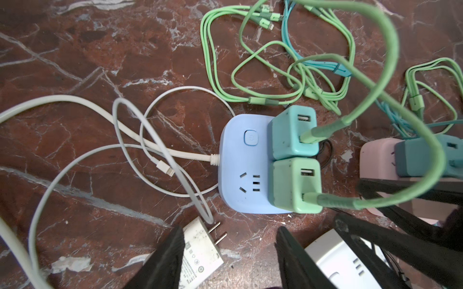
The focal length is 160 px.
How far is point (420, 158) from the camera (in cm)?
18.2
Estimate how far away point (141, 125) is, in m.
0.178
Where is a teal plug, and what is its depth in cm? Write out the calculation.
Location: (296, 121)
Edges: (290, 106), (294, 156)
Size in pixels = sqrt((294 - 290)**2 + (156 - 106)**2) = 50 px
Actual size ~ 4.0 cm
Depth = focal length * actual size / size in pixels = 160 * 4.0 / 50 = 12.8 cm
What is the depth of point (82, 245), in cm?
15.5
